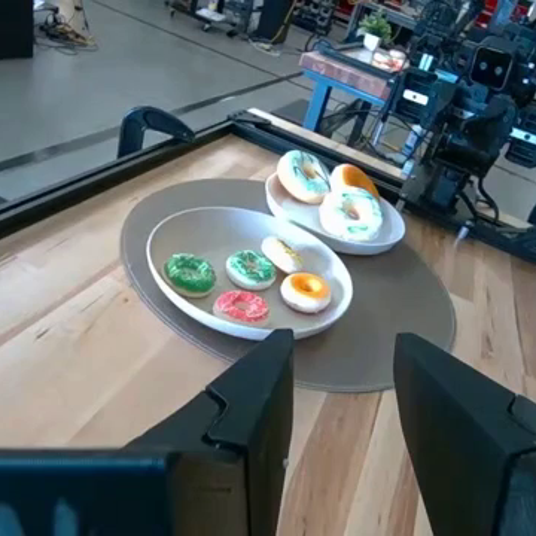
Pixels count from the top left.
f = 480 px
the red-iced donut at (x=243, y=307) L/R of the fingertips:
left
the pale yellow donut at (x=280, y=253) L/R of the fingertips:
left
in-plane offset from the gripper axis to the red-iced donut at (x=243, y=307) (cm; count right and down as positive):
(-6.9, 11.6)
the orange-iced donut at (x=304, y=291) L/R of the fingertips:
left
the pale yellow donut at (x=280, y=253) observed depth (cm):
49.0
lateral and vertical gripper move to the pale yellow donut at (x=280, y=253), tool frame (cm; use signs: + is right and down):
(-4.2, 9.4)
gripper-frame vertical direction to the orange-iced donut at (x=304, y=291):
down
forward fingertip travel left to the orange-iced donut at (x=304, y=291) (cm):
33.7
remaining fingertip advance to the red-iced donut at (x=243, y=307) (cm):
28.5
